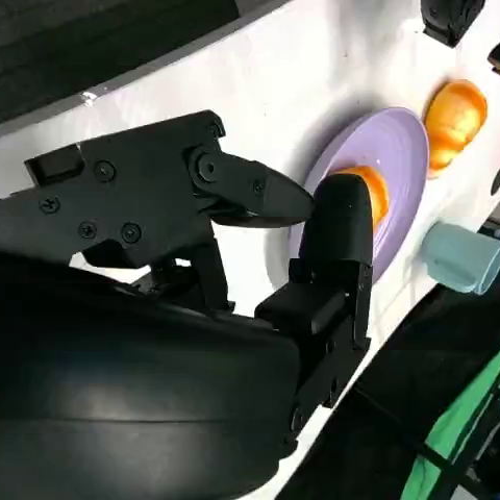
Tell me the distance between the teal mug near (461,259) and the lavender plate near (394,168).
Close to 0.205 m.
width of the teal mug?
About 0.113 m.
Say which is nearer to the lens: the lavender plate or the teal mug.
Going with the lavender plate.
